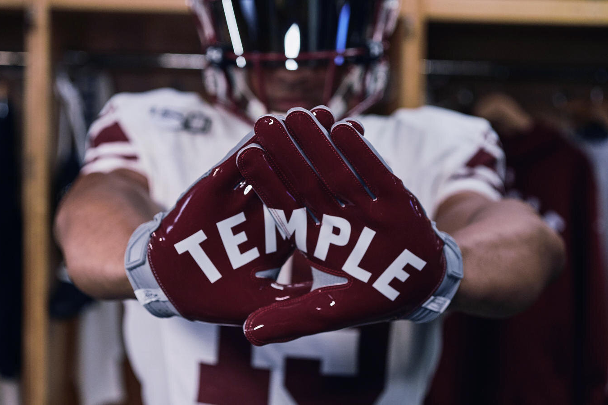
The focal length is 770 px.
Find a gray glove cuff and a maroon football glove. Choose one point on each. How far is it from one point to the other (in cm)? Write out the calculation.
Gray glove cuff: at (144, 272), depth ≈ 68.9 cm
Maroon football glove: at (345, 231), depth ≈ 66.2 cm
Gap in the image plane ≈ 18.1 cm
Depth gap = 68.9 - 66.2 = 2.7 cm
Total distance = √(gap in the image plane² + depth gap²) = √(18.1² + 2.7²) = 18.3 cm
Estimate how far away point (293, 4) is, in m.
0.970
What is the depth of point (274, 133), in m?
0.646
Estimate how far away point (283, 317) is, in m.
0.660
